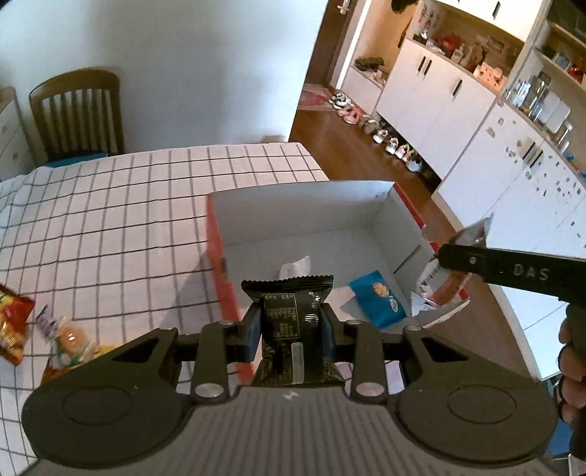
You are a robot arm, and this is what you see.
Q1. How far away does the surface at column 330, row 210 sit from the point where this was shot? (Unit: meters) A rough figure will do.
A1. Depth: 0.40 metres.

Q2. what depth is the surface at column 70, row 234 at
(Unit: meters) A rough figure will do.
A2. It's roughly 0.33 metres from the lens.

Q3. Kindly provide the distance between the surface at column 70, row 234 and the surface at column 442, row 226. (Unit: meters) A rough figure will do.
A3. They're about 2.06 metres apart.

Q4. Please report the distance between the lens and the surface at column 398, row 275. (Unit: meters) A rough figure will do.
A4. About 0.41 metres.

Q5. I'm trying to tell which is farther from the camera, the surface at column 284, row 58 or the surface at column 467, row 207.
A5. It would be the surface at column 467, row 207.

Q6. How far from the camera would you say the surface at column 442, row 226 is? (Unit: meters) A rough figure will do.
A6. It's about 1.77 metres away.

